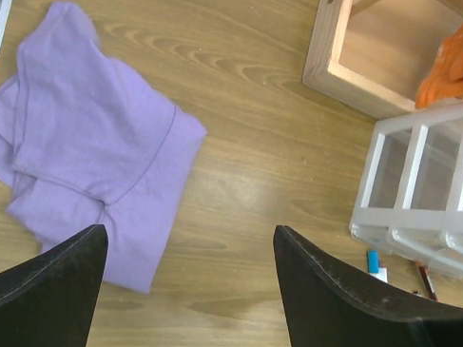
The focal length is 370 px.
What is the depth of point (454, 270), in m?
0.50
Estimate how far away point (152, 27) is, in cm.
41.3
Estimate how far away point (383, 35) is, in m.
0.53
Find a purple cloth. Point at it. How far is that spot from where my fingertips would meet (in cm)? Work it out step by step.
Where the fingertips would meet: at (189, 233), depth ≈ 14.9 cm
Purple cloth: at (91, 147), depth ≈ 35.5 cm
Ahead = object depth − fingertip depth = 35.5 − 14.9 = 20.6 cm
Right of the fingertips ≈ -10.2 cm
Down from the fingertips ≈ -5.5 cm
Total distance = √(ahead² + right² + down²) = √(20.6² + (-10.2)² + (-5.5)²) = 23.6 cm
